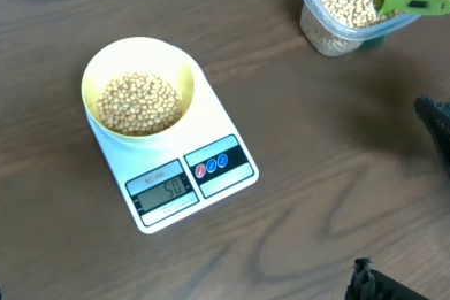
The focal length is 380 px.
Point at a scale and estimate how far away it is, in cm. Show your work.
Position in the image: (181, 168)
Edges: (119, 41), (203, 209)
Apparent span = sqrt((203 - 119)^2 + (209 - 41)^2) = 188 px
Physical span ≈ 20.5 cm
Depth = focal length * physical span / apparent span = 380 * 20.5 / 188 = 41.4 cm
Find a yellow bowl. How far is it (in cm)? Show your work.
Position in the image: (138, 54)
Edges: (85, 69), (189, 108)
Apparent span = sqrt((189 - 85)^2 + (108 - 69)^2) = 111 px
Physical span ≈ 11.8 cm
Depth = focal length * physical span / apparent span = 380 * 11.8 / 111 = 40.4 cm
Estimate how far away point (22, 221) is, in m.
0.413
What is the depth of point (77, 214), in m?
0.419
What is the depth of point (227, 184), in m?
0.425
